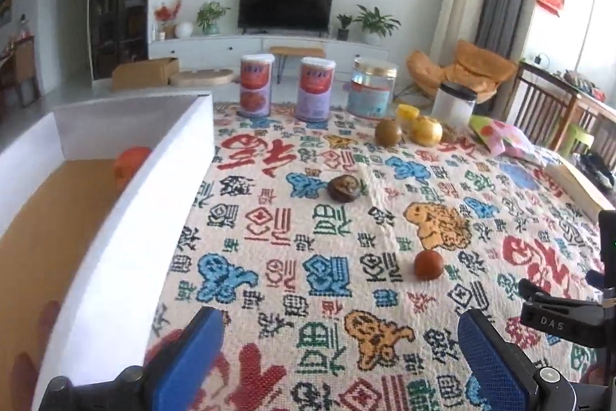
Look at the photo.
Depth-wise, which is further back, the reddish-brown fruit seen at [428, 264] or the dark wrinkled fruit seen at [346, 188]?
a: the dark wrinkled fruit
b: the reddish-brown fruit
a
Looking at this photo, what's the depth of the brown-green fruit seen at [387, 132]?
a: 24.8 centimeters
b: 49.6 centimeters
b
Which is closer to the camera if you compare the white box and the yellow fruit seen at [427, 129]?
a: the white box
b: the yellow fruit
a
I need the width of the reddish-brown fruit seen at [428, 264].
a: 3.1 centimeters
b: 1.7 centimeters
a
